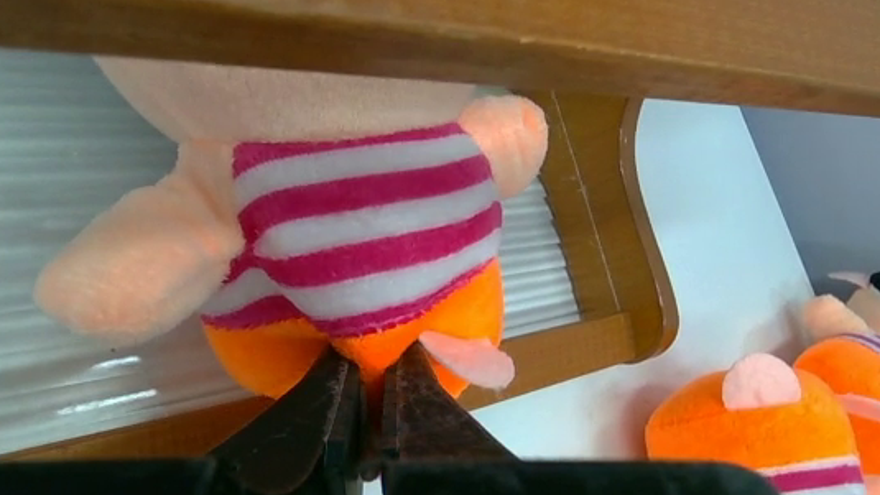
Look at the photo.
> Is 0.77 inches more than the distance from the fingertips to the orange-footed doll near 324,214? Return JSON.
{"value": false}
